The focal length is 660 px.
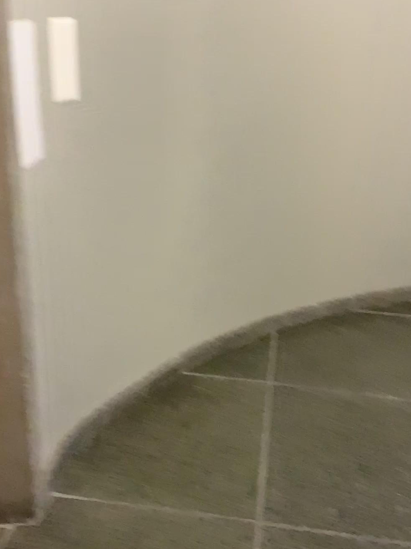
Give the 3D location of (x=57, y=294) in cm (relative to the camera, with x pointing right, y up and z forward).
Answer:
(-43, -6, 194)

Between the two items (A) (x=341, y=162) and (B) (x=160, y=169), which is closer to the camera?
(B) (x=160, y=169)

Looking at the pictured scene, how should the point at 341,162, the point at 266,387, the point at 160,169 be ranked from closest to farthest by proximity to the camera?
the point at 160,169 → the point at 266,387 → the point at 341,162

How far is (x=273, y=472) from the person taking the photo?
2086mm

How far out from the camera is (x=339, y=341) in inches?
113

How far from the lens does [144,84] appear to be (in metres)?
2.05

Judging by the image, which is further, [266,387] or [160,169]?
[266,387]

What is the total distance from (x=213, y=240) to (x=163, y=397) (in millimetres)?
621

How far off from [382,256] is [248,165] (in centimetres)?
98

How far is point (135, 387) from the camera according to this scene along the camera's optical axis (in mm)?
2442

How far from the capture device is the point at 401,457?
2189mm

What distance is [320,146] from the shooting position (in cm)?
276

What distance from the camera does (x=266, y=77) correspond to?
8.08 ft

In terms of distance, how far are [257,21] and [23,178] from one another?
1132mm

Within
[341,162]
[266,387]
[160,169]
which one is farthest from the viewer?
[341,162]

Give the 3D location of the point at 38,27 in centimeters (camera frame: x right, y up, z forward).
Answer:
(-41, 60, 162)

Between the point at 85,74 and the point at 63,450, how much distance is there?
1155 mm

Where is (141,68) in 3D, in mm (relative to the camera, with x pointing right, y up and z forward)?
(-194, 627, 2016)

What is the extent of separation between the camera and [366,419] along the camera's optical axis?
237 cm

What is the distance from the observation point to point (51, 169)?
1.78 metres

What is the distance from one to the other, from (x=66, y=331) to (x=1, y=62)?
2.92 feet

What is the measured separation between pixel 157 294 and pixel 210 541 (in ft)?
2.97
